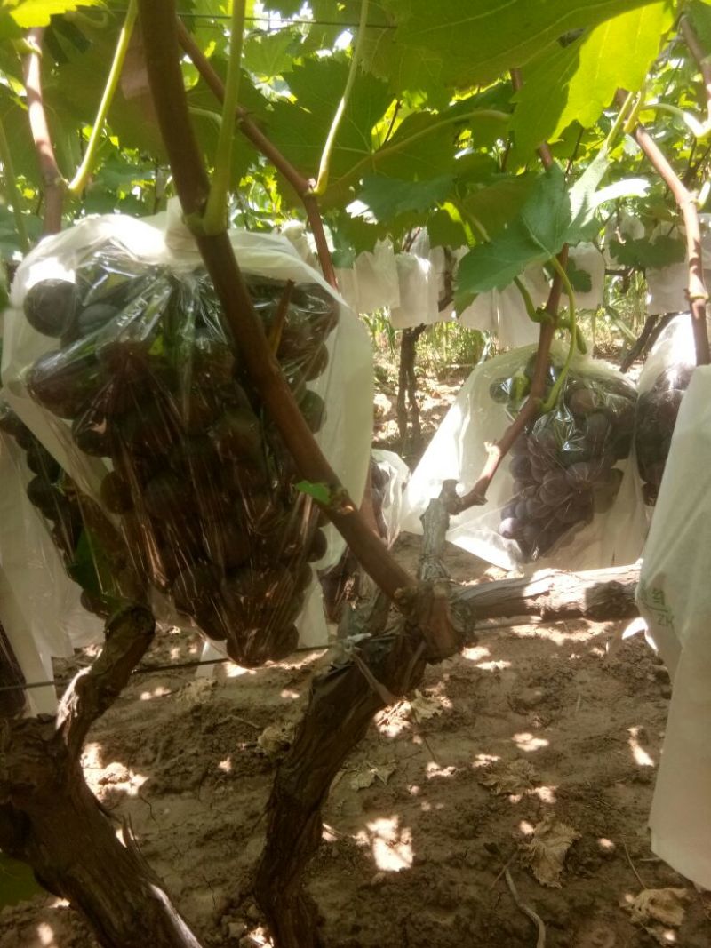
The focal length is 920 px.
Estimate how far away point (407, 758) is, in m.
1.043
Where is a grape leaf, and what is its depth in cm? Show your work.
Location: (533, 230)
Edges: (457, 295), (605, 168)
Span in the image = √((605 − 457)² + (295 − 168)²) = 195 px
Actual span ≈ 13.5 cm
Distance from the camera = focal length × actual span ÷ span in the image = 920 × 13.5 ÷ 195 = 63.7 cm
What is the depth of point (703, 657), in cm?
45.9
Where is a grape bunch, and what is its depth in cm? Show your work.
Location: (188, 438)
Edges: (109, 244), (277, 657)
Span in the image = √((277 − 109)² + (657 − 244)²) = 446 px
Actual span ≈ 21.6 cm
Distance from the camera = focal length × actual span ÷ span in the image = 920 × 21.6 ÷ 446 = 44.6 cm
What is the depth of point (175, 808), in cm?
98.2
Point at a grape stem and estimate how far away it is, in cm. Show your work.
Location: (266, 151)
Edges: (176, 22), (338, 287)
Span in the image = √((338 − 176)² + (287 − 22)²) = 311 px
Actual span ≈ 18.8 cm
Distance from the camera = focal length × actual span ÷ span in the image = 920 × 18.8 ÷ 311 = 55.6 cm
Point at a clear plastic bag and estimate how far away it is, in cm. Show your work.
Location: (538, 468)
Edges: (443, 421), (642, 523)
Span in the image = √((642 − 443)² + (523 − 421)²) = 224 px
Actual span ≈ 19.2 cm
Distance from the camera = focal length × actual span ÷ span in the image = 920 × 19.2 ÷ 224 = 78.9 cm
